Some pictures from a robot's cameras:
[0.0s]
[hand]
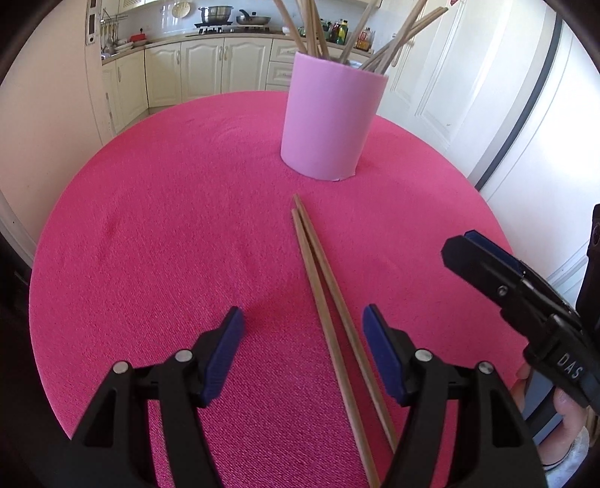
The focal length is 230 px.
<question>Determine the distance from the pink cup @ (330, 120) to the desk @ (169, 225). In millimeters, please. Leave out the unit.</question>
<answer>147</answer>
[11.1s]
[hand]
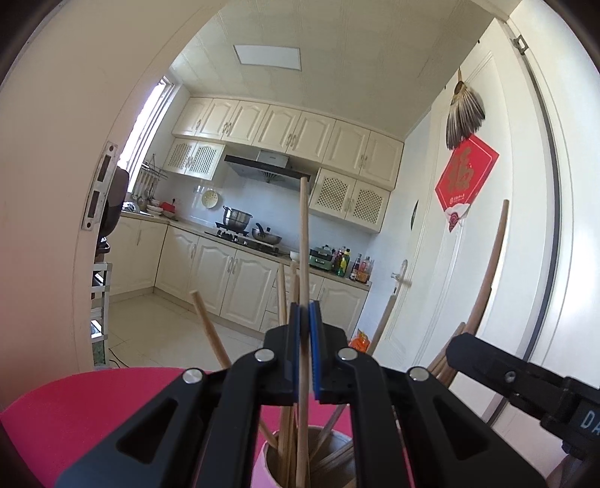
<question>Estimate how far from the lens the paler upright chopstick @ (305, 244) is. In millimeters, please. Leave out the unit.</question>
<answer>149</answer>
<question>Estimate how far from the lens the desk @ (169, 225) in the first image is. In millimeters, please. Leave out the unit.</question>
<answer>149</answer>
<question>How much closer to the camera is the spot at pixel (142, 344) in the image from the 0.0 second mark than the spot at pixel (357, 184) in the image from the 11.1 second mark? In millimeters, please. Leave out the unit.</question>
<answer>2041</answer>
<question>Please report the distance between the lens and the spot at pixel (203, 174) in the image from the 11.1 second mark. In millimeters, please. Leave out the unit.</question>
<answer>2240</answer>
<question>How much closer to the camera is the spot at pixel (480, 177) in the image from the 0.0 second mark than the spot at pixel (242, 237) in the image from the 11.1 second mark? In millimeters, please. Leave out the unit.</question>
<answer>1723</answer>
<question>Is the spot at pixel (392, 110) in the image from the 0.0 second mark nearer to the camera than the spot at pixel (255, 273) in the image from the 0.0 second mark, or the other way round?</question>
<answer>spot at pixel (255, 273) in the image from the 0.0 second mark</answer>
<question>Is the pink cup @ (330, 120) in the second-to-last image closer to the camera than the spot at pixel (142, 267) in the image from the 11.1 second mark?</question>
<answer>Yes</answer>
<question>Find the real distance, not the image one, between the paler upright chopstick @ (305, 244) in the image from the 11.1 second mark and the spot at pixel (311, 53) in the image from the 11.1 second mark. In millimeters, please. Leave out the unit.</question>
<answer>1838</answer>
